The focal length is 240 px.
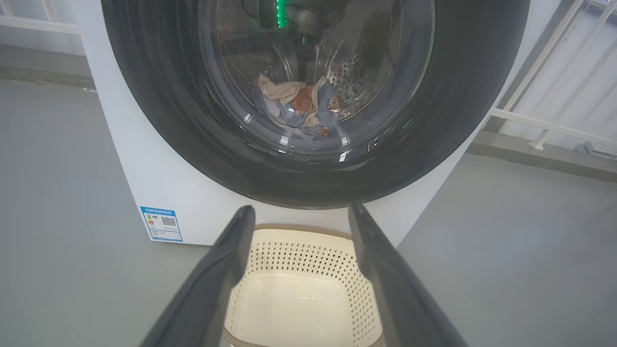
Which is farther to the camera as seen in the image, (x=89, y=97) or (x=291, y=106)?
(x=89, y=97)

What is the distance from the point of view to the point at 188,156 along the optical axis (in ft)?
1.112

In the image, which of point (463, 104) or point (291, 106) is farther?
point (291, 106)

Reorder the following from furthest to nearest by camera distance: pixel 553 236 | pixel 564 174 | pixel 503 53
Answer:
pixel 564 174 → pixel 553 236 → pixel 503 53

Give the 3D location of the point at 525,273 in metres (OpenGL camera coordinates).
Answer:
(0.610, -0.300, -0.632)

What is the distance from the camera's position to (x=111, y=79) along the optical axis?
0.305m

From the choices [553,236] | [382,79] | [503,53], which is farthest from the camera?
[553,236]

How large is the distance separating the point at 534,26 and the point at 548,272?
73.7 centimetres

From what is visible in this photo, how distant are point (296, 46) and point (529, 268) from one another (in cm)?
86.5

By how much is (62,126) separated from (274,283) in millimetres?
816

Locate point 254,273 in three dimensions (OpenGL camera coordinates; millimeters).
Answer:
(-116, -229, -504)

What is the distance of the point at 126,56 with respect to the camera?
260mm

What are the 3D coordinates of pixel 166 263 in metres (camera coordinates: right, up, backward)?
(-0.300, -0.206, -0.491)

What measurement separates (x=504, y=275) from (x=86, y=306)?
3.143 ft

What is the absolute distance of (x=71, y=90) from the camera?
32.93 inches

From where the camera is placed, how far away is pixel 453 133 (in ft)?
1.045

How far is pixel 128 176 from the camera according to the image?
395 millimetres

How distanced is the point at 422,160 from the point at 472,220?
0.621 metres

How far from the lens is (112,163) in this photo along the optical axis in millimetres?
665

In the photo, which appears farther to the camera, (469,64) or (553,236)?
(553,236)

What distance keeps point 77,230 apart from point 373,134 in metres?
0.669

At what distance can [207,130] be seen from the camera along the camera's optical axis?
0.324m

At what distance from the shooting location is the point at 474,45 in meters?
0.262
